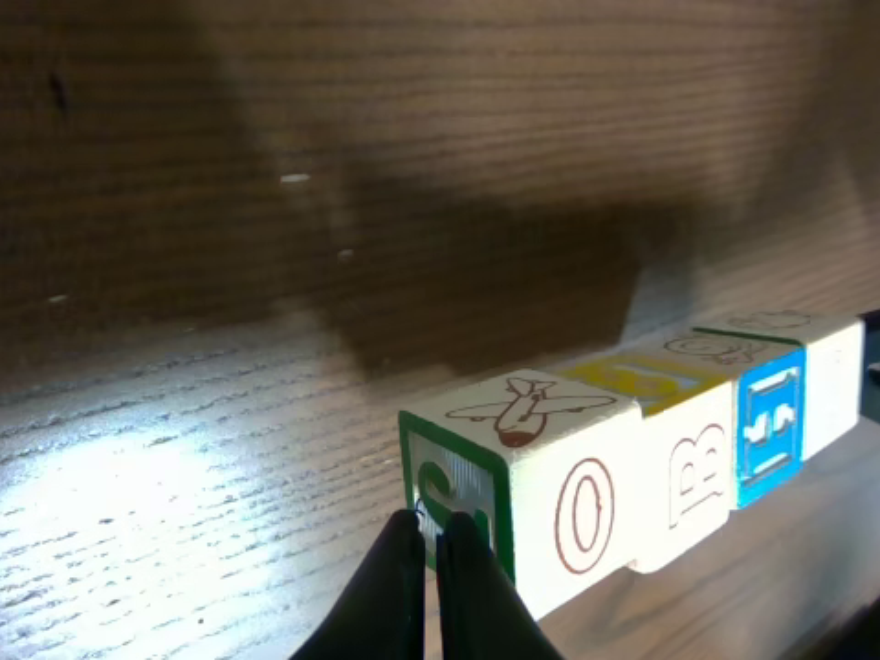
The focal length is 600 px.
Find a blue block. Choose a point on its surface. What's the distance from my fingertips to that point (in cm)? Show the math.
Where the fingertips would meet: at (426, 542), depth ≈ 9.5 cm
Blue block: at (769, 424), depth ≈ 12.9 cm
Forward = object depth − fingertip depth = 12.9 − 9.5 = 3.4 cm
Right of the fingertips ≈ 7.4 cm
Down from the fingertips ≈ -1.4 cm
Straight-line distance = √(forward² + right² + down²) = √(3.4² + 7.4² + (-1.4)²) = 8.3 cm
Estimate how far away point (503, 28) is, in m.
0.127
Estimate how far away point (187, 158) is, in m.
0.101
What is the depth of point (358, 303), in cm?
12.7
